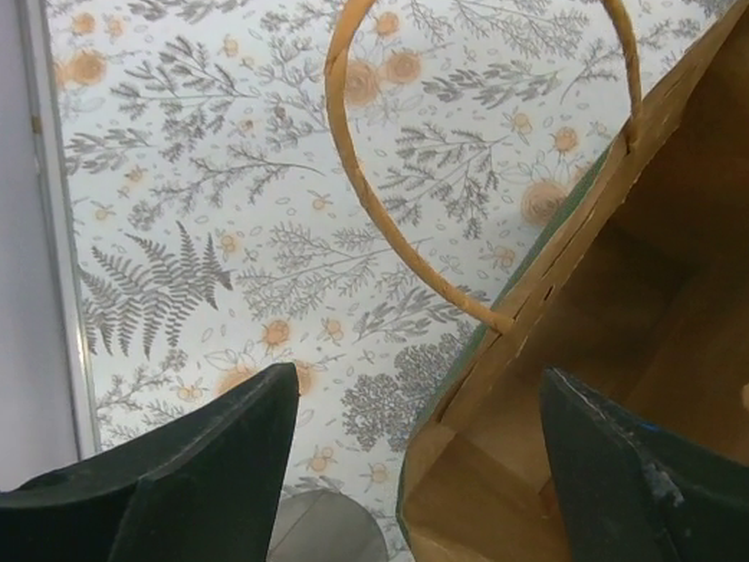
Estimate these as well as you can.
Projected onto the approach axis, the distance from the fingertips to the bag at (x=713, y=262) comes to 193 millimeters.
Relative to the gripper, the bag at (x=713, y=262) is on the right.
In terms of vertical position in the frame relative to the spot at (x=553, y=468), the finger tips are further up.
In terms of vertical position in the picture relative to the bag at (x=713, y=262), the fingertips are further down.
